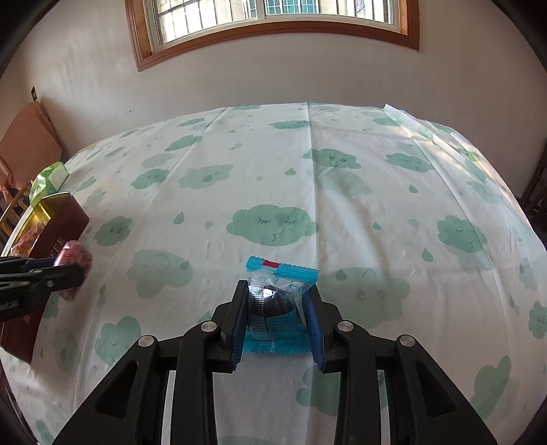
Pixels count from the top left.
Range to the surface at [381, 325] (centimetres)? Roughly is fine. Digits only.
11
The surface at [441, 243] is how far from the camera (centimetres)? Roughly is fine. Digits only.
14
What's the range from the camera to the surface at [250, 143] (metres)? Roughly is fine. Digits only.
0.27
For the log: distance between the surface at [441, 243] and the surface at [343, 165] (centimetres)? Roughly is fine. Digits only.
13
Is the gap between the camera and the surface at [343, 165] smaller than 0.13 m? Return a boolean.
False
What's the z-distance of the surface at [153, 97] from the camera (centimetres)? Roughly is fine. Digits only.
95
